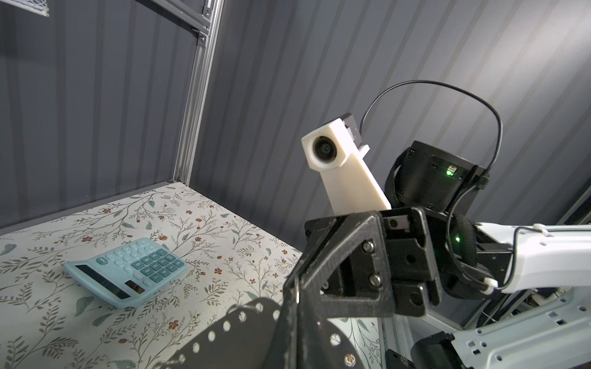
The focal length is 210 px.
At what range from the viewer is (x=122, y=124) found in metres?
0.507

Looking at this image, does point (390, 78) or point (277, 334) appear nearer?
point (277, 334)

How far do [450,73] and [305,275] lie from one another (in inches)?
22.63

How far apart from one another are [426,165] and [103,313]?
481mm

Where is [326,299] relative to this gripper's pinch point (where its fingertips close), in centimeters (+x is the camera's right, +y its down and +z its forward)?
(1.9, 1.2, 2.7)

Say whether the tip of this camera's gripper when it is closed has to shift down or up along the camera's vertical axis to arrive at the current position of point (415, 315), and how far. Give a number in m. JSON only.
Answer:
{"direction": "down", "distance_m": 0.032}

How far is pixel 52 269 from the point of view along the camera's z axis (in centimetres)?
34.3

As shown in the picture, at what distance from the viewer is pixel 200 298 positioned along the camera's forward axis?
1.293ft

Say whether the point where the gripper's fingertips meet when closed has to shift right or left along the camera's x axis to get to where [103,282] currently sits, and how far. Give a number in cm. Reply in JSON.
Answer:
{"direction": "left", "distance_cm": 29.8}

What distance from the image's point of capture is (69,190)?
18.04 inches

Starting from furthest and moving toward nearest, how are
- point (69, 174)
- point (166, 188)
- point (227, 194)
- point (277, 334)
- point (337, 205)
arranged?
1. point (227, 194)
2. point (166, 188)
3. point (69, 174)
4. point (337, 205)
5. point (277, 334)

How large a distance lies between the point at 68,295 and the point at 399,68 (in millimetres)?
756

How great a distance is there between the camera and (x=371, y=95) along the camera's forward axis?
0.529 meters

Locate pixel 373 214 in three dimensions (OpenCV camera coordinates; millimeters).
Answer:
(57, 21, 152)

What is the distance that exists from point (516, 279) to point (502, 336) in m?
0.149

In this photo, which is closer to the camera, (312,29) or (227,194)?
(312,29)

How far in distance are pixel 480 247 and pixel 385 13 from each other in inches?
19.97

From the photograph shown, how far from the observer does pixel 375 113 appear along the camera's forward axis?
536 millimetres

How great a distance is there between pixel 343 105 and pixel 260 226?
0.448 metres

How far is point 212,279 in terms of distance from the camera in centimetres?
43.7

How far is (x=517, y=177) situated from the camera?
0.485m

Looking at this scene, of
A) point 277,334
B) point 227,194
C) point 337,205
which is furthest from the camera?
point 227,194

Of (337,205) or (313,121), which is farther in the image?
(313,121)

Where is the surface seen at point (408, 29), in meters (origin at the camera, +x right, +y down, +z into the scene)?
(0.259, -0.334, 0.477)

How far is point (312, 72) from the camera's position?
1.826 ft

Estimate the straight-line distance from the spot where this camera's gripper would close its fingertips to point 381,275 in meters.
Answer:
0.079

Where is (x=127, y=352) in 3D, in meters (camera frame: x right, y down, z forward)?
(-0.236, 0.220, 0.290)
